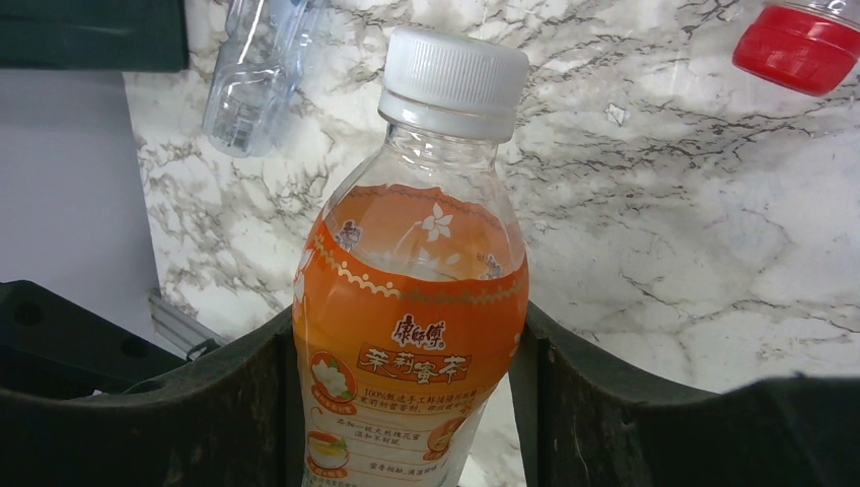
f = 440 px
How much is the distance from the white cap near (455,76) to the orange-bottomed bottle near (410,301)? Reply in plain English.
That's roughly 4.7 centimeters.
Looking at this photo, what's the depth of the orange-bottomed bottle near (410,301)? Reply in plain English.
About 8.9 centimeters.
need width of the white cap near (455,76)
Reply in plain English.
That'd be about 2.0 centimeters.
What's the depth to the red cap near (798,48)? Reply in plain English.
The red cap near (798,48) sits about 13.1 centimeters away.
